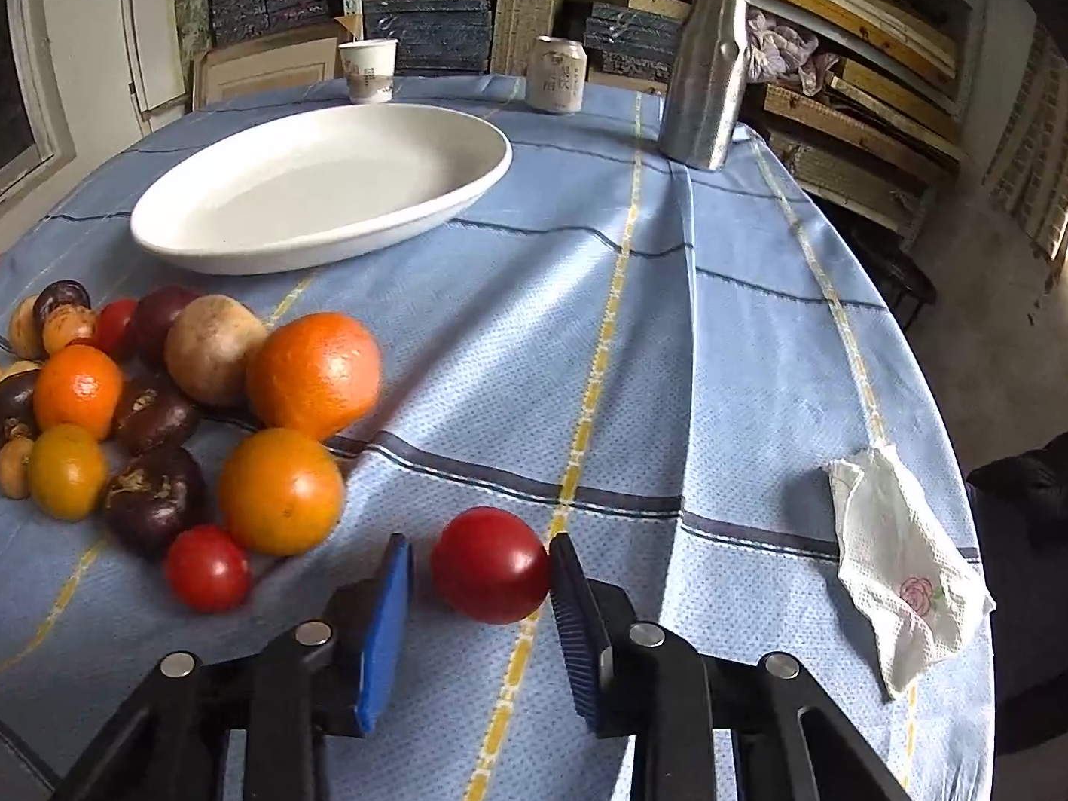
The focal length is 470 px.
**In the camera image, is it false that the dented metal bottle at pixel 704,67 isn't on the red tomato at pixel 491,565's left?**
No

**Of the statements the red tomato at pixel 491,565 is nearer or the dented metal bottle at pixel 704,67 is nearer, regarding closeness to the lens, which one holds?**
The red tomato is nearer

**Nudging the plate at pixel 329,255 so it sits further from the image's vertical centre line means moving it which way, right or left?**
Left

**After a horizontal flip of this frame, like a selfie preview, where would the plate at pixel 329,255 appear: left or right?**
Right

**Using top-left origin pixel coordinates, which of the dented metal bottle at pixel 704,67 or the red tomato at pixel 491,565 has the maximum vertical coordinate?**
The red tomato

